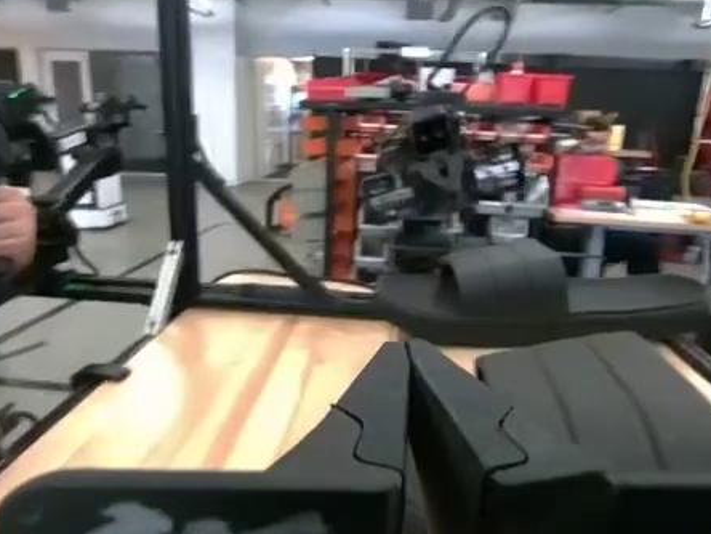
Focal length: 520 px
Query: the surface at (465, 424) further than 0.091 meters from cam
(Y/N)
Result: N.
